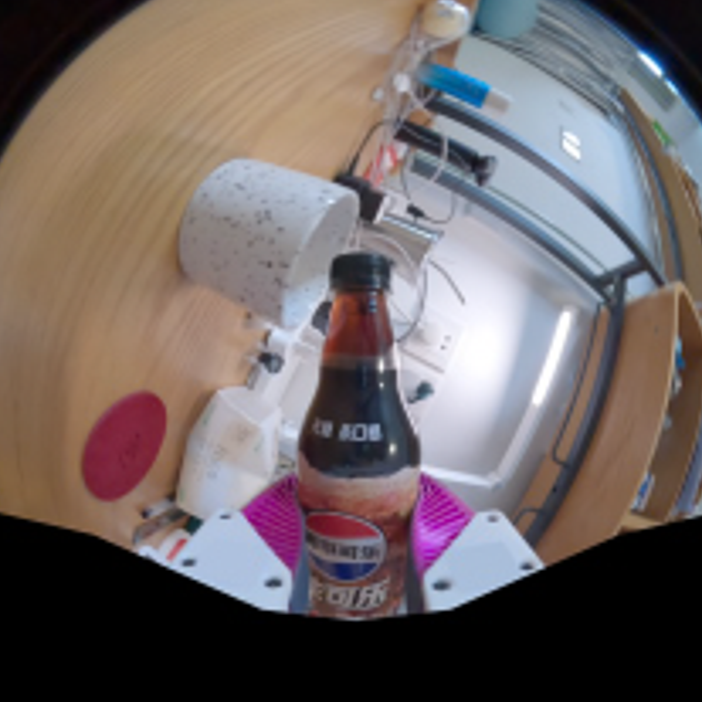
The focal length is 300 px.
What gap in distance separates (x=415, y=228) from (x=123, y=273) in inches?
12.82

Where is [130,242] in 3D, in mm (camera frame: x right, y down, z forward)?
(-95, -46, 93)

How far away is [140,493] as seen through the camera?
17.4 cm

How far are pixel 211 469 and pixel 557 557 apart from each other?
1.620ft

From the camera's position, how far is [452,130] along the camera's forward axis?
0.516 meters

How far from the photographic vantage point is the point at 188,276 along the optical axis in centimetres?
14.7

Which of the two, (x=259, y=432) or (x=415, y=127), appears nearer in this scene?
(x=259, y=432)

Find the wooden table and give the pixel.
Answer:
[113, 211]

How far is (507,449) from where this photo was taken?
0.479 m

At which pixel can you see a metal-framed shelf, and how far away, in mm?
(561, 184), 319 mm

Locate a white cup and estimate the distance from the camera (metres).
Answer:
(269, 225), 0.112 metres

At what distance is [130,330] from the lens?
11.9 cm

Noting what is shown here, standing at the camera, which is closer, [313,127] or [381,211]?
[313,127]

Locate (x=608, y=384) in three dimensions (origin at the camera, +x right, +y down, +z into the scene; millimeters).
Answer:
(446, 59, 360)

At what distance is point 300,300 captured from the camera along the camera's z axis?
17.9cm

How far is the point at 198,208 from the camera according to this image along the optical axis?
0.380 feet

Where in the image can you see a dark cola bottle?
(357, 398)

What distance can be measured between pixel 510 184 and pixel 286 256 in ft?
2.070

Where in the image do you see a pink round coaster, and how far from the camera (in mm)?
(123, 445), 137 mm

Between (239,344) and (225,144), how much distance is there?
0.189 metres

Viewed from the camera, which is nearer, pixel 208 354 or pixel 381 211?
pixel 208 354

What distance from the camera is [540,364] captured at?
49.3 centimetres
